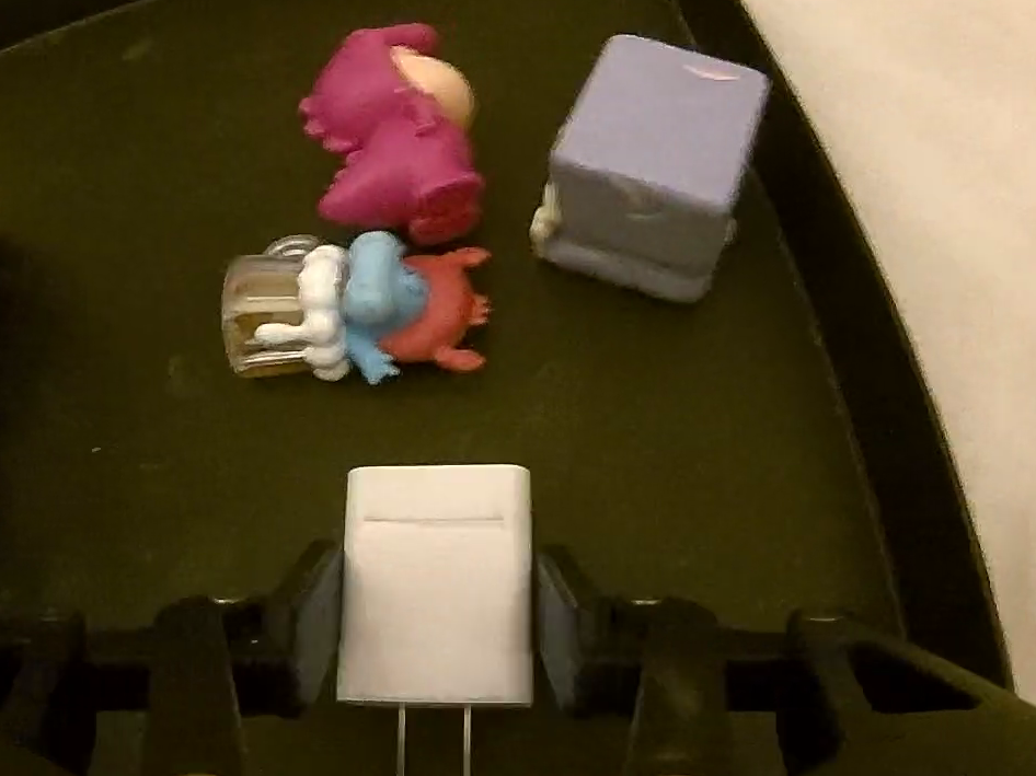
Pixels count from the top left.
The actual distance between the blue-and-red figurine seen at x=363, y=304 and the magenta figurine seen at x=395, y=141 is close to 0.039 m.
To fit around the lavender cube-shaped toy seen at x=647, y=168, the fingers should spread 0.036 m.
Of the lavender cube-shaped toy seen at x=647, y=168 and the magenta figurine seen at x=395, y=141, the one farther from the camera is the magenta figurine.
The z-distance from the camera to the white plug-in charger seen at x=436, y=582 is 0.124 m.
